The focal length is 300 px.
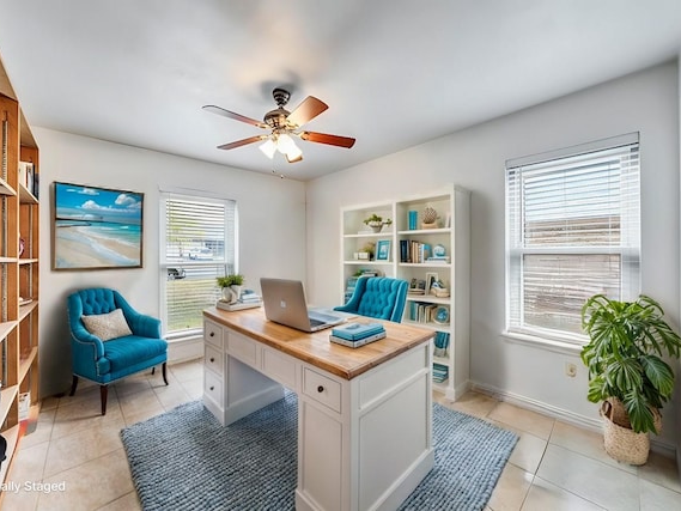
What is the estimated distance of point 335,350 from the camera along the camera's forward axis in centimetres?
151

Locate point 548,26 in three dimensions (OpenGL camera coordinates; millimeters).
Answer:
(1110, 1220, -1620)

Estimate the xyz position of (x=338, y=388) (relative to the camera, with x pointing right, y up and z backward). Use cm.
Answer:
(-1, -57, -130)

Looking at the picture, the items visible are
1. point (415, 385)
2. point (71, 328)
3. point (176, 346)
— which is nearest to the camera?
point (415, 385)

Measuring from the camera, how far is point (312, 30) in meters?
1.61

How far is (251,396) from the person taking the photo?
2428 mm

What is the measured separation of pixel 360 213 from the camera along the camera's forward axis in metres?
4.04

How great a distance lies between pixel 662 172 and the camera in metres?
1.97

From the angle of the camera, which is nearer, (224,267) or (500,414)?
(500,414)

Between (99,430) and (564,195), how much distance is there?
4.03 meters

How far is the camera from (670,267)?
1.94 m

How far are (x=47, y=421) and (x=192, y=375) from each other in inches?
44.8

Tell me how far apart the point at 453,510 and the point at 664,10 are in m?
2.75

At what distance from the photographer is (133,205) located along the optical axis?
128 inches

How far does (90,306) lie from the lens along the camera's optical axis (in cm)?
290

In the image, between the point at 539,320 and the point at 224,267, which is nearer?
the point at 539,320

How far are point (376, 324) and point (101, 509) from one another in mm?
1734

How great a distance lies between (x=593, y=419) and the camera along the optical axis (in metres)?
2.24

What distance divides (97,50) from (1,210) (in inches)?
42.3

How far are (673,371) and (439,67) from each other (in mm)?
2407

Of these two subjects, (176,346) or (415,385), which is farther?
(176,346)

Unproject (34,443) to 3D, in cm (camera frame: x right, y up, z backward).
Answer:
(-213, -131, -208)

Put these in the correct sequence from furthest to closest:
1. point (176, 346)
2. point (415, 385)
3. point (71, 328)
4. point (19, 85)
point (176, 346) > point (71, 328) > point (19, 85) > point (415, 385)
